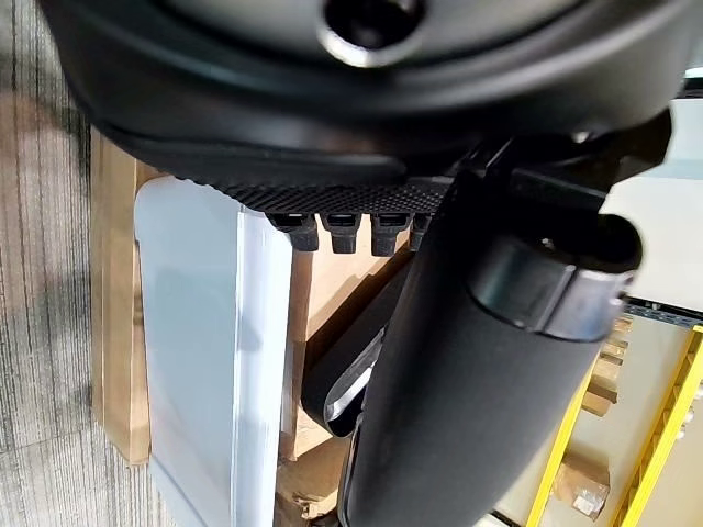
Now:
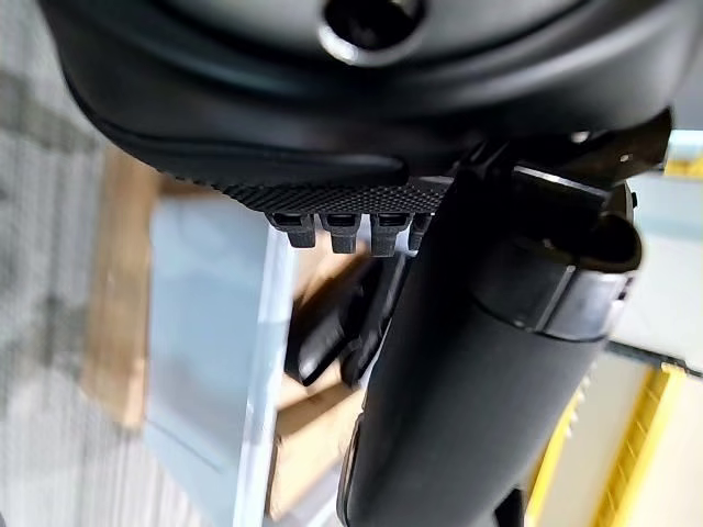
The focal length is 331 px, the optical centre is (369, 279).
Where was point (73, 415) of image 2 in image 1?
[92, 441]
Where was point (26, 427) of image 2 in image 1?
[40, 457]
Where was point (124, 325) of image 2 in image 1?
[125, 352]
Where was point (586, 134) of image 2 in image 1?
on the gripper
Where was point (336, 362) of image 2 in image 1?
hidden
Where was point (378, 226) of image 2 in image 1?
on the gripper
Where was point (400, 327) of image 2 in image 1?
on the gripper
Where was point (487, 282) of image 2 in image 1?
on the gripper
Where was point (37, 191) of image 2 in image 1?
[14, 193]
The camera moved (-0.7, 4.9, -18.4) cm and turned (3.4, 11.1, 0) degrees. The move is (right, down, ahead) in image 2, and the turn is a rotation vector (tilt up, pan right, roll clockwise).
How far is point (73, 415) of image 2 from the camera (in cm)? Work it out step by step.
In image 1: (92, 441)
Lens distortion: small
With the camera's turn undone = (92, 441) rotated by (-3.4, -11.1, 0) degrees = (-55, 506)
Shift in x = -55 - 73 = -128 px
Pixels from centre = -55 - 369 = -424 px
Depth = (focal length × move right - pixels from centre × move ahead) / shift = (331 × (-0.7) - (-424) × (-18.4)) / (-128) = (-231.7 - 7801.6) / (-128) = -8033.3 / (-128) = 62.8 cm
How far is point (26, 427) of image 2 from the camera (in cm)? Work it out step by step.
In image 1: (40, 457)
Lens distortion: small
With the camera's turn undone = (40, 457) rotated by (-3.4, -11.1, 0) degrees = (-141, 537)
Shift in x = -141 - 26 = -167 px
Pixels from centre = -141 - 369 = -510 px
Depth = (focal length × move right - pixels from centre × move ahead) / shift = (331 × (-0.7) - (-510) × (-18.4)) / (-167) = (-231.7 - 9384) / (-167) = -9615.7 / (-167) = 57.6 cm
